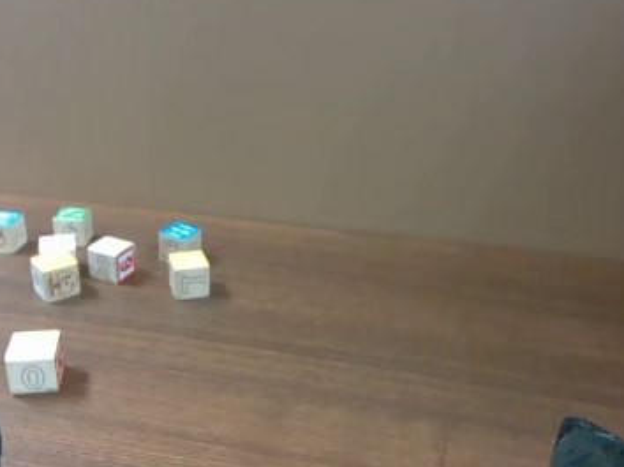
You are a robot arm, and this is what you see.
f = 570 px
From the image, the width of the pale cube at (32, 356) is estimated at 1.3 inches.
The distance between the lens and the pale cube at (32, 356) is 14.1 inches.
